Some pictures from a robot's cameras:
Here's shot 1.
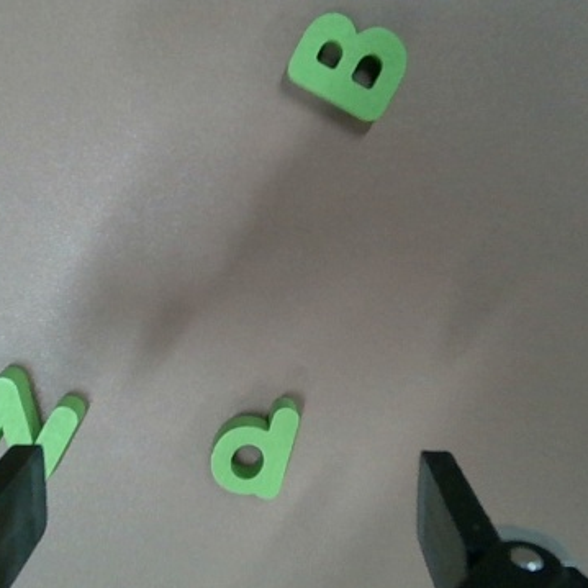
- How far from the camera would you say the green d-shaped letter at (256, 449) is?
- 209 millimeters
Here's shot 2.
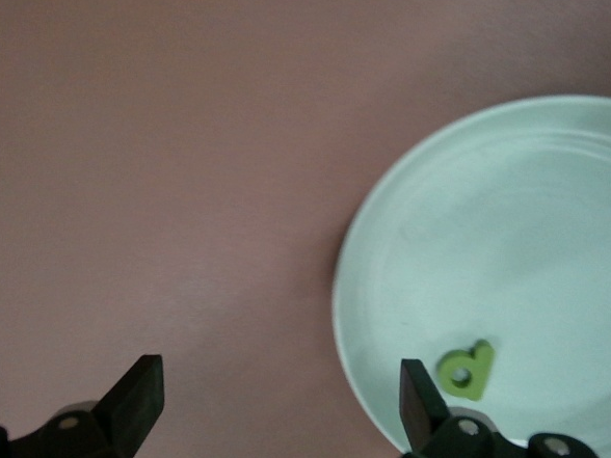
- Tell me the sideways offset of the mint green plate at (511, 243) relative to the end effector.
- right: 112 millimeters
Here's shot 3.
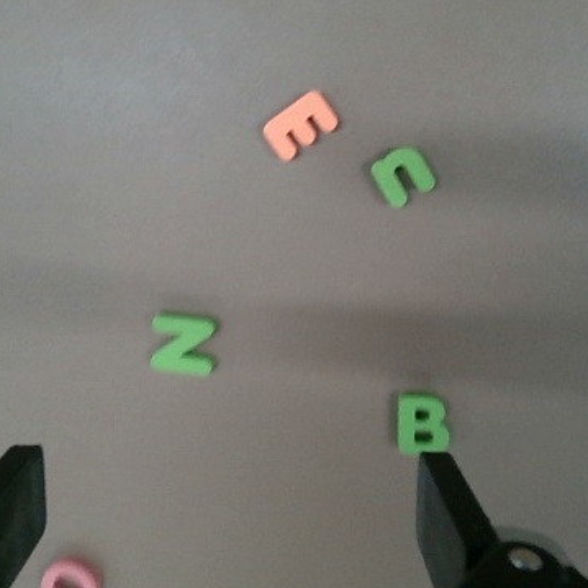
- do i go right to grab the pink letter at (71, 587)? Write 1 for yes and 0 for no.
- 0
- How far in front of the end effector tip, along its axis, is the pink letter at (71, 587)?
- 187 millimeters
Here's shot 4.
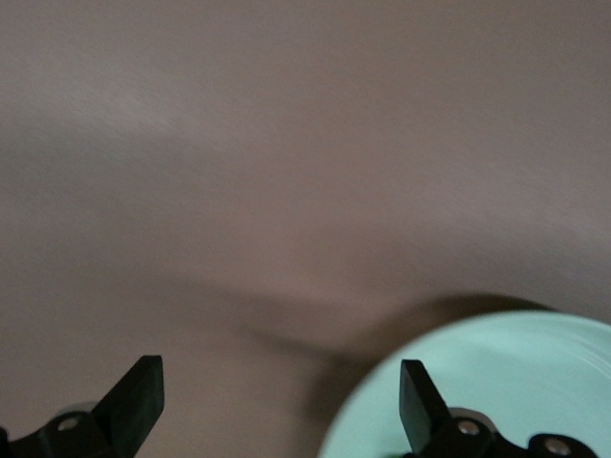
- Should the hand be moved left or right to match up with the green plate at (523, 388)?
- right
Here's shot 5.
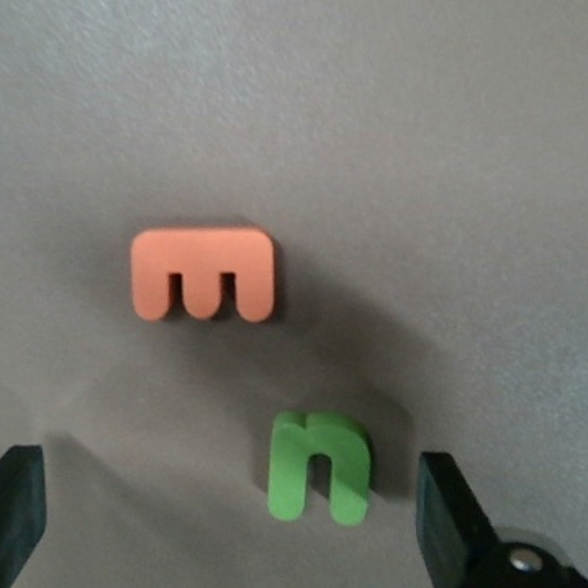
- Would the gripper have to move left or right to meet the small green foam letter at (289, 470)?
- right
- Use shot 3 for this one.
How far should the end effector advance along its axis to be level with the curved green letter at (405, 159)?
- 138 millimeters
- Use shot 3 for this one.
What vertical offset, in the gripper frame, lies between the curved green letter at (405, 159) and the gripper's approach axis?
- up: 88 millimeters
